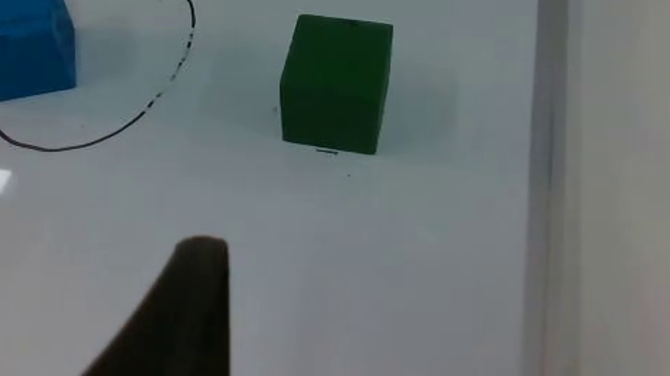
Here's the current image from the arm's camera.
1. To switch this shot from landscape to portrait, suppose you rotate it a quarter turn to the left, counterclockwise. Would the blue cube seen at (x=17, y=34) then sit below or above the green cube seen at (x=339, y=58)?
below
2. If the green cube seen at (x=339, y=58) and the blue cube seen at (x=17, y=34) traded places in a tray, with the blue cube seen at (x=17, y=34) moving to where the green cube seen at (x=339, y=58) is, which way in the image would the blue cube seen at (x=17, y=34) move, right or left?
right
